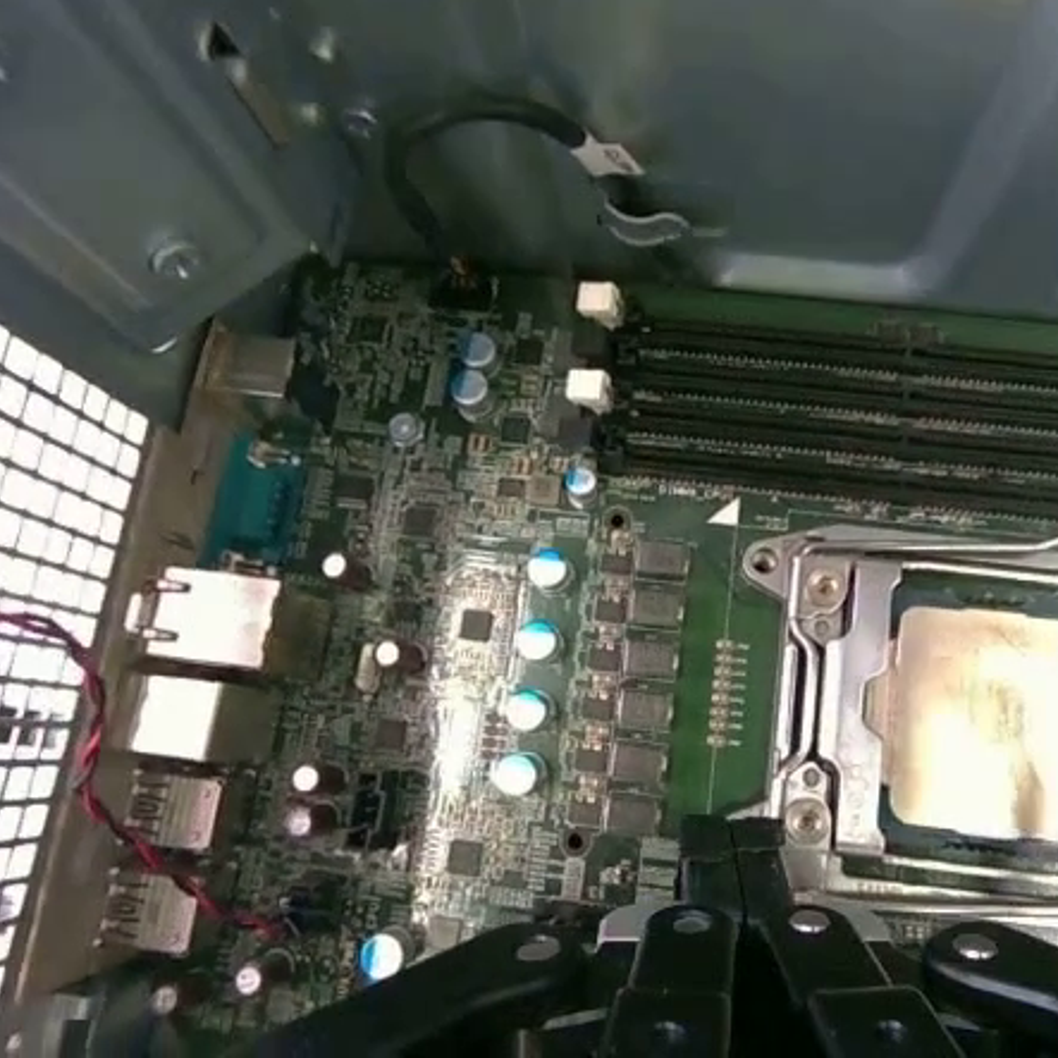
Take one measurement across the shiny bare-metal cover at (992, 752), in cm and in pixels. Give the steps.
True size ≈ 7.2 cm
Opposite edges: (984, 905), (1005, 543)
Apparent size = √((1005 − 984)² + (905 − 543)²) = 363 px
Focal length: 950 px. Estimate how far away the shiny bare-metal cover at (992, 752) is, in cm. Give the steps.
Depth = focal length × true size ÷ apparent size = 950 × 7.2 ÷ 363 = 18.8 cm
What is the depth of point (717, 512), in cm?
20.5
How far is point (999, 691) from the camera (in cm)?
18.6
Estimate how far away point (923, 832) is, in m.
0.184
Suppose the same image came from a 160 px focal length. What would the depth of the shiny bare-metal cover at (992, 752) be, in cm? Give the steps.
Depth = focal length × true size ÷ apparent size = 160 × 7.2 ÷ 363 = 3.2 cm
